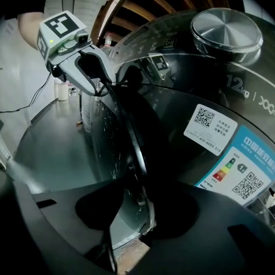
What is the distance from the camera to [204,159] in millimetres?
67

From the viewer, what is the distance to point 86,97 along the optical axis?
2.365 feet

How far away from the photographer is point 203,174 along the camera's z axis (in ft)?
0.222

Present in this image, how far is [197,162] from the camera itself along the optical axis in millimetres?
73

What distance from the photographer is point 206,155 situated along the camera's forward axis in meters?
0.065

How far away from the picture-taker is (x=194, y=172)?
0.076 meters
